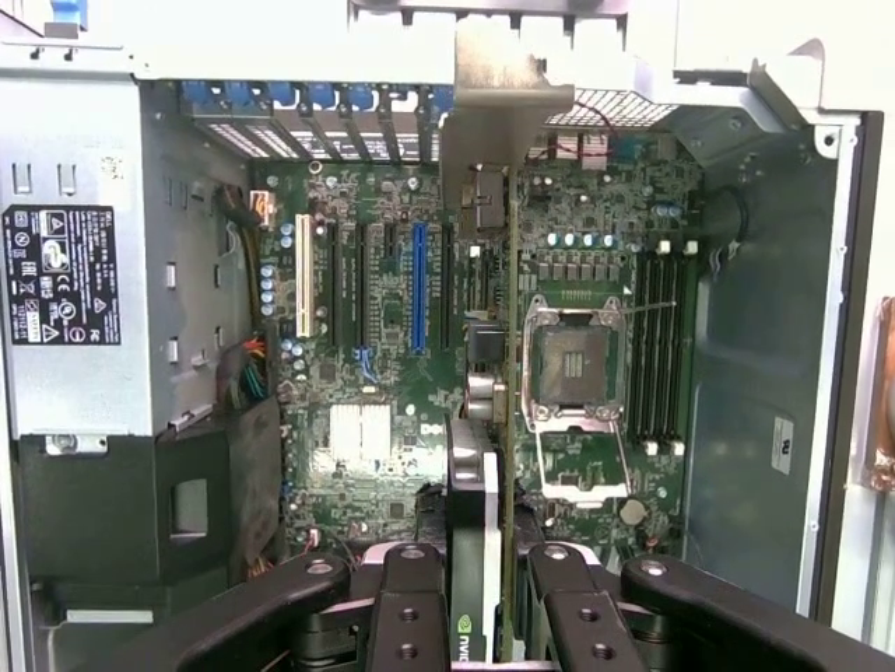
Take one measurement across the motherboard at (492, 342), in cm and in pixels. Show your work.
Real size: about 30.3 cm
Edge pixels: (279, 342), (690, 343)
Apparent size = sqrt((690 - 279)^2 + (343 - 342)^2) = 411 px
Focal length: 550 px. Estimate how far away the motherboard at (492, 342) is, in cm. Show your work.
Distance = focal length * real size / apparent size = 550 * 30.3 / 411 = 40.5 cm
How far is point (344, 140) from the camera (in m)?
0.334
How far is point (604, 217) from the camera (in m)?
0.399
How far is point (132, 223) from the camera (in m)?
0.249
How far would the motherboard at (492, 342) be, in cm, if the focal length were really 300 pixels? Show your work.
Distance = focal length * real size / apparent size = 300 * 30.3 / 411 = 22.1 cm
